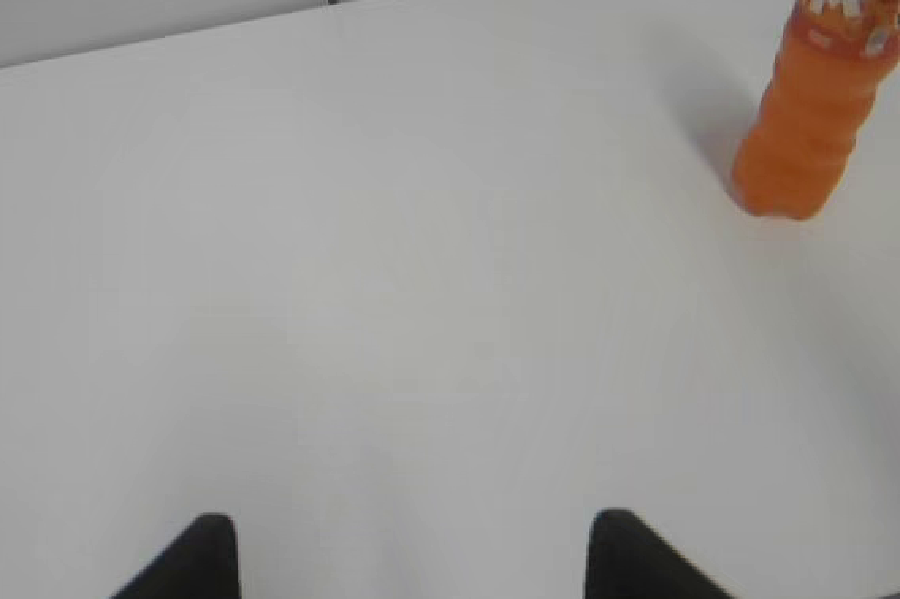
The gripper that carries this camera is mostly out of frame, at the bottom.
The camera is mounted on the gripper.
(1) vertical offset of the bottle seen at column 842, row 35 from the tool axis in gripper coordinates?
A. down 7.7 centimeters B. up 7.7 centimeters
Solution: B
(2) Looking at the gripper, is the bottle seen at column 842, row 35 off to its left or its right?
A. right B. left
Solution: A
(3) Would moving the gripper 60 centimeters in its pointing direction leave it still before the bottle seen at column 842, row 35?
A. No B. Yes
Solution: A
